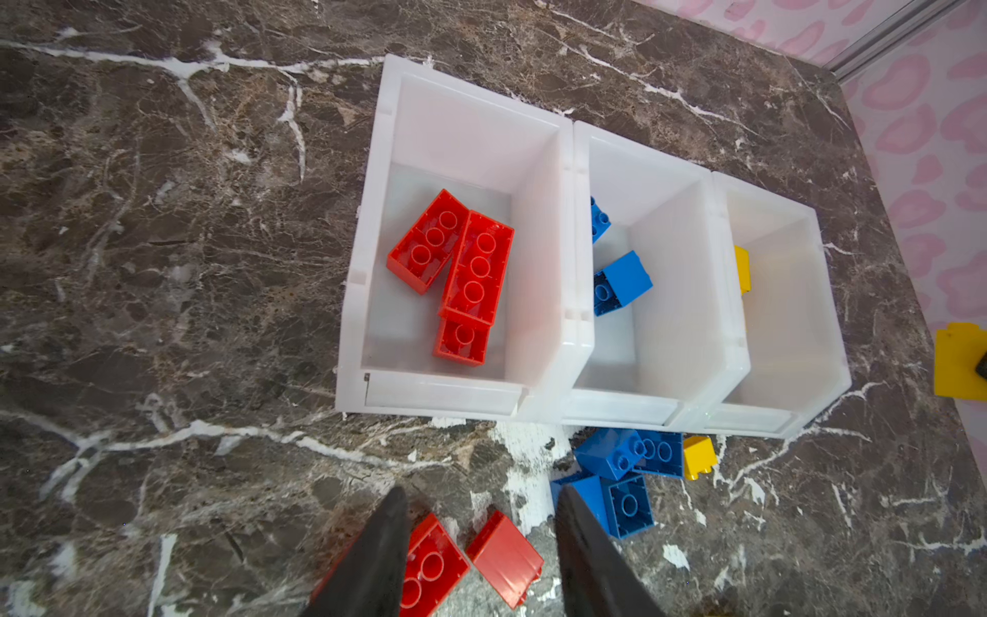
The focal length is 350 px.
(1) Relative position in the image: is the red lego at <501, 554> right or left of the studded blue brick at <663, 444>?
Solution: left
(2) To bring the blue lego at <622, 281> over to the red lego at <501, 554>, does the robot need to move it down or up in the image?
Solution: down
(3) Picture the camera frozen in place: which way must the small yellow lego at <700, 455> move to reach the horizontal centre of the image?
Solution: left
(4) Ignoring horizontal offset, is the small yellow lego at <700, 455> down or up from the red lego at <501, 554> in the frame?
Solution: up
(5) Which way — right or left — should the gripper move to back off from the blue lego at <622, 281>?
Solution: left
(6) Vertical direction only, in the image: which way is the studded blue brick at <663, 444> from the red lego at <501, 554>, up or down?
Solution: up
